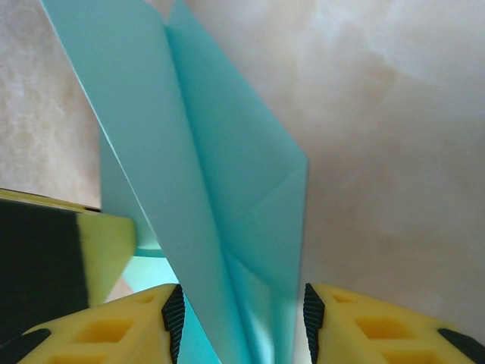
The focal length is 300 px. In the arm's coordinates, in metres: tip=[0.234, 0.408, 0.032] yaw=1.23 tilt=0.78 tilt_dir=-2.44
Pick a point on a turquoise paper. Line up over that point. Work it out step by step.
Turquoise paper: pixel (201, 166)
Spot straight below the gripper: (279, 278)
Error right in the picture ≈ -0.037 m
Error up in the picture ≈ 0.040 m
Picture right, in the arm's axes = (cos(yaw), sin(yaw)) = (cos(1.23), sin(1.23)) = (0.334, 0.942)
Picture up, in the arm's axes = (-sin(yaw), cos(yaw)) = (-0.942, 0.334)
Move = error right × picture right + error up × picture up = -0.037 × (0.334, 0.942) + 0.040 × (-0.942, 0.334) = (-0.050, -0.021) m
Target = tip + move = (0.234, 0.408) + (-0.050, -0.021) = (0.184, 0.387) m
Length of the move = √((-0.050)² + (-0.021)²) = 0.054 m
Already lined up (within 0.02 m)? 0.054 ≥ 0.02, so no
